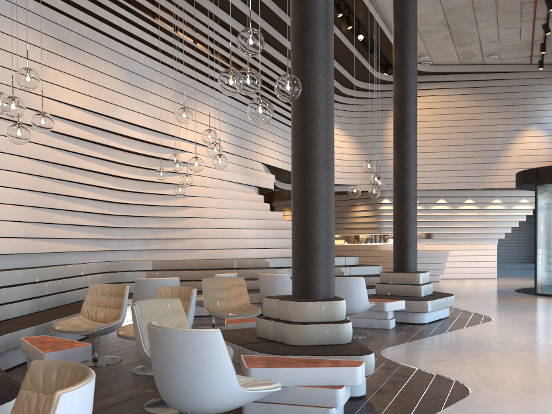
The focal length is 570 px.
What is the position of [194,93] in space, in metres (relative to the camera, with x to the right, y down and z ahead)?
(-1.36, -1.89, 9.76)

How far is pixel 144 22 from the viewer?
8576 mm

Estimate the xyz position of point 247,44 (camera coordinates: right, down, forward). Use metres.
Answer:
(-0.17, -0.97, 3.52)

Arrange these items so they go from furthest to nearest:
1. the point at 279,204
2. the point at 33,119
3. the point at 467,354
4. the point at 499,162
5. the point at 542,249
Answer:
1. the point at 279,204
2. the point at 499,162
3. the point at 542,249
4. the point at 467,354
5. the point at 33,119

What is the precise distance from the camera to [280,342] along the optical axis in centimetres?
467

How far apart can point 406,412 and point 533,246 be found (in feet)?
99.6

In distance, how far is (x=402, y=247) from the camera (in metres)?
8.84

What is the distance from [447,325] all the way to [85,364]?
4.95m

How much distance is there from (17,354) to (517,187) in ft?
38.5

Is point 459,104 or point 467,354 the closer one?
point 467,354

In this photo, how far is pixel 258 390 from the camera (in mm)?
2961

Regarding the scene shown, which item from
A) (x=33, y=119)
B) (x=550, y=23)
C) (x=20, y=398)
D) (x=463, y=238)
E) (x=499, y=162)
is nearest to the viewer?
(x=20, y=398)

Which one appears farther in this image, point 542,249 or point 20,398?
point 542,249

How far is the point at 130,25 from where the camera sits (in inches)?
325

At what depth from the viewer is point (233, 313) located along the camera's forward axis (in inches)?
255

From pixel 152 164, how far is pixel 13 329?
403 centimetres

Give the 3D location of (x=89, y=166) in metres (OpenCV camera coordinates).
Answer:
(-2.46, -0.52, 7.63)

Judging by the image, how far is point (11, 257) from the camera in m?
6.49

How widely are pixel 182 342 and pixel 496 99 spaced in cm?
1567

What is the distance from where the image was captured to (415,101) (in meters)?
9.02

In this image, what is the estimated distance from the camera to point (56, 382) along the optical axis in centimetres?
204

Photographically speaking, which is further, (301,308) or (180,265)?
(180,265)

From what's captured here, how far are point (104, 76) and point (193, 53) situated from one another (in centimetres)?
244
